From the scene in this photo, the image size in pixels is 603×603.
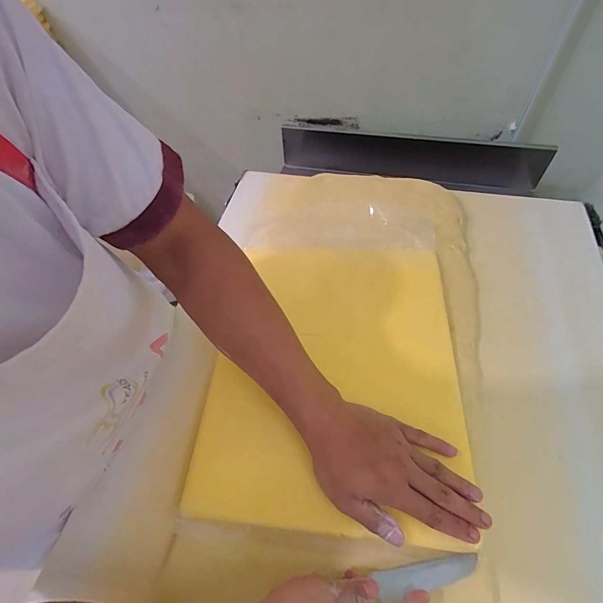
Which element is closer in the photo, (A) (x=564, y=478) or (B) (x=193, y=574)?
(B) (x=193, y=574)

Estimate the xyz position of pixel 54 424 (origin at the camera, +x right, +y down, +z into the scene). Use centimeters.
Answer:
(-17.6, 8.7, 23.9)

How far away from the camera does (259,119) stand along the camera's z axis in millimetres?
864

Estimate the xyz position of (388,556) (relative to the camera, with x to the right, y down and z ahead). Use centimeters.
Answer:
(7.8, 22.8, 30.7)

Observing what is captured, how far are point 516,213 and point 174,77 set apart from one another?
88.9 cm

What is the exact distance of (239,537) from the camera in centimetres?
32.1

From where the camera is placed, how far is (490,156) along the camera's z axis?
0.751m

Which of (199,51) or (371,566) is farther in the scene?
(199,51)

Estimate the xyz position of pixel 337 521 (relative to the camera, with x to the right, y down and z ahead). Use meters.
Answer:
(0.034, 0.204, 0.316)

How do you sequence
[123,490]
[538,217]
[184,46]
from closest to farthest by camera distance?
1. [123,490]
2. [538,217]
3. [184,46]

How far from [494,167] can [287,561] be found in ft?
2.768

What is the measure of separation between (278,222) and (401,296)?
0.221 metres

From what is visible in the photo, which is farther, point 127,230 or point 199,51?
point 199,51

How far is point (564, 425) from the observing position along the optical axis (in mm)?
374

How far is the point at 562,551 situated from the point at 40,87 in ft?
1.854

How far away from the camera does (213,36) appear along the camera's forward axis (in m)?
0.799

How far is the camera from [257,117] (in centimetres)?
86.0

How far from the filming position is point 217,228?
12.88 inches

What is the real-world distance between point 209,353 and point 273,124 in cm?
67.5

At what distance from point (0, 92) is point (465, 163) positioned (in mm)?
834

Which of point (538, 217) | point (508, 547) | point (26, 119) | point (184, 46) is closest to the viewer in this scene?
point (26, 119)

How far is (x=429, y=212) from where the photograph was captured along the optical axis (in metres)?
0.532

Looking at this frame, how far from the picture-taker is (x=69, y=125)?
0.710 ft
